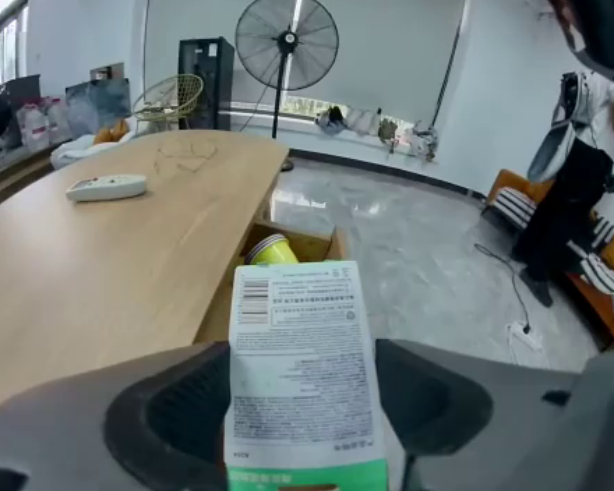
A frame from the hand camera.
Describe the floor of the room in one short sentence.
The floor is grey, smooth and shiny.
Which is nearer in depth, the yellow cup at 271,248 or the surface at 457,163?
yellow cup at 271,248
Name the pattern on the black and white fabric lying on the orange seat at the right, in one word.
Striped
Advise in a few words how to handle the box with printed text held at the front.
Grip its sides gently without crushing.
